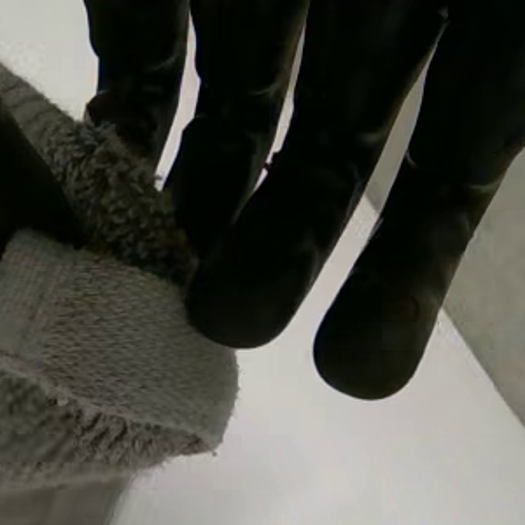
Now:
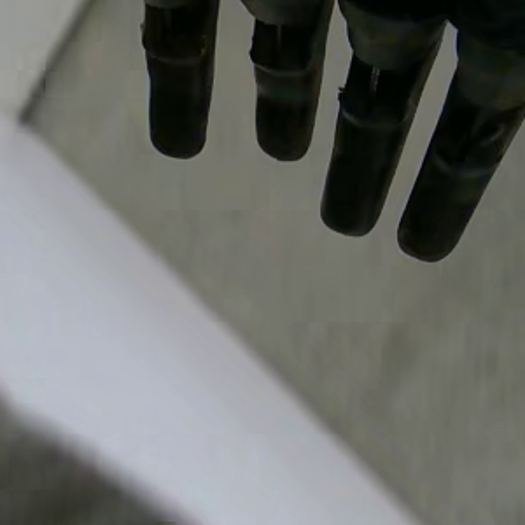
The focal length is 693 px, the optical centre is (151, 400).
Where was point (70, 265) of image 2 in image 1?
out of view
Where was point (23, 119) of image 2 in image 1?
out of view
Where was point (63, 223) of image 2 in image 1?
out of view
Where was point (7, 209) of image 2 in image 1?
out of view
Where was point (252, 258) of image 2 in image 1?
out of view
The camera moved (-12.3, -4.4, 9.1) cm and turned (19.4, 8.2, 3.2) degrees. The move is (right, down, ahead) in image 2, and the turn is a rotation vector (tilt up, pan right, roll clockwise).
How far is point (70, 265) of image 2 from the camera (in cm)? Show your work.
Match in image 1: out of view, so can't triangulate
Depth ≈ 59.5 cm
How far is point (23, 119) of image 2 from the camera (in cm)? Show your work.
Match in image 1: out of view, so can't triangulate
Depth ≈ 93.7 cm
